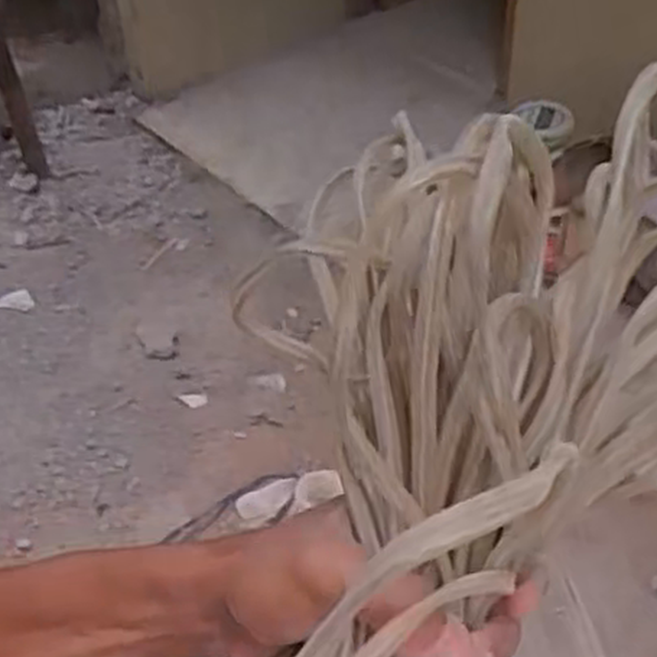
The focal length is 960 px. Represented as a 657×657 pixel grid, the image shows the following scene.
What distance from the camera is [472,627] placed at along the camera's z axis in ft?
1.15

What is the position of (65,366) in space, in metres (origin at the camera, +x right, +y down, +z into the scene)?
(-0.745, 0.111, 2.681)

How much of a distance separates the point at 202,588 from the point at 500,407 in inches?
5.84

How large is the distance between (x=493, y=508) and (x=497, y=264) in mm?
188

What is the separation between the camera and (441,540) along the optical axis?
7.64 inches

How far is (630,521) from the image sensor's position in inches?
77.97

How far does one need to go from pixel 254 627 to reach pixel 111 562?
0.08m

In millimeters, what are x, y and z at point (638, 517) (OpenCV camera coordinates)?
(637, 394, 1977)

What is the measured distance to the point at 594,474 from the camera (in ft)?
1.13

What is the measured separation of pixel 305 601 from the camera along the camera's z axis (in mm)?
343

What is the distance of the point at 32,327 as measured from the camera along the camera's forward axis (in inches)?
112.02

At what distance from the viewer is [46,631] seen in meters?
0.39

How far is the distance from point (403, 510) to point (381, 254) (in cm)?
8.9

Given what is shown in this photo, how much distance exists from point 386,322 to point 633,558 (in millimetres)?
1778

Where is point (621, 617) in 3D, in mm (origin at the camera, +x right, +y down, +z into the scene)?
(558, 555, 1818)

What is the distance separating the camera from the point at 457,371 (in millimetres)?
337

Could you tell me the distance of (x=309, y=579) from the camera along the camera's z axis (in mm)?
345
